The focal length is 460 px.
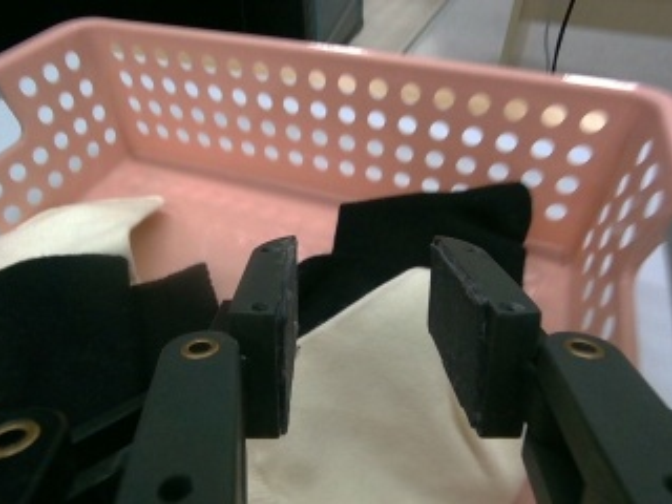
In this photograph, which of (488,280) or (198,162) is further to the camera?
(198,162)

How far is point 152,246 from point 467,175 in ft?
0.531

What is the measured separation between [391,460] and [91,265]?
0.140m

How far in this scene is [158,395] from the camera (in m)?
0.060

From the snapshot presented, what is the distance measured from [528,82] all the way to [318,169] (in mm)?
110

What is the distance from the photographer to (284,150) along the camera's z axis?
24.6cm

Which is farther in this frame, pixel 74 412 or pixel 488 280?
pixel 74 412

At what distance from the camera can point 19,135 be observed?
22.3 centimetres

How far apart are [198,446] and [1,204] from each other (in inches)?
8.98

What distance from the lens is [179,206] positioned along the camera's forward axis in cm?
25.4

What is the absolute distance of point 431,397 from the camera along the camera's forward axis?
0.134 meters

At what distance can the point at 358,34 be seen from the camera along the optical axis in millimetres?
1977

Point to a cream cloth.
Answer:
(379, 418)

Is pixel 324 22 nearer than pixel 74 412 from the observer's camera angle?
No

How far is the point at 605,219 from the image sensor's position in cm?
18.5

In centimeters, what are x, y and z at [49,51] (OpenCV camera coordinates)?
(-14.6, -10.2, 22.8)

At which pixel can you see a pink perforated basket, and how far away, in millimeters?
(358, 72), 203 millimeters

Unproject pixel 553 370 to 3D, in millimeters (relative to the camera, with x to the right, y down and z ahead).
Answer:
(31, 17, 66)

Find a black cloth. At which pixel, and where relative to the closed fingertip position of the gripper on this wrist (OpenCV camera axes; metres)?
(429, 225), offset (0.033, -0.018, 0.083)

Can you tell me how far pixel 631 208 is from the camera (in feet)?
0.537
